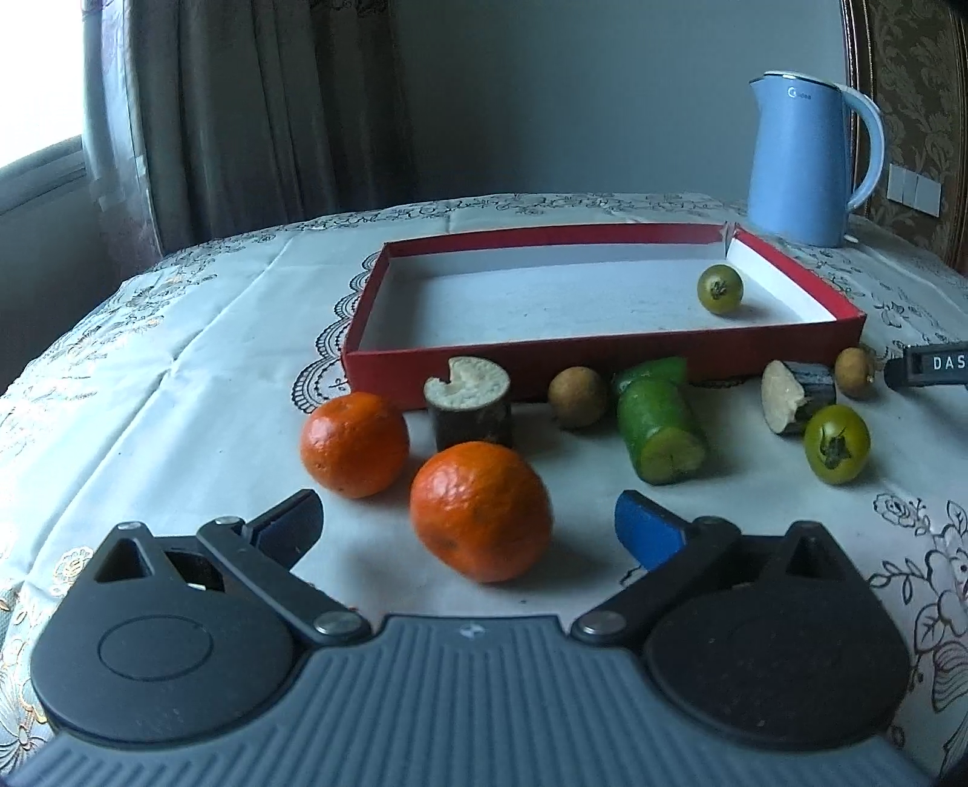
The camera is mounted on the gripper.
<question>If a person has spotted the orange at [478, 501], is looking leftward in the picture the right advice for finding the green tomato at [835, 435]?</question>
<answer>no</answer>
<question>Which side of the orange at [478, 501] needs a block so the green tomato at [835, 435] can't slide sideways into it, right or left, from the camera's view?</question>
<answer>right</answer>
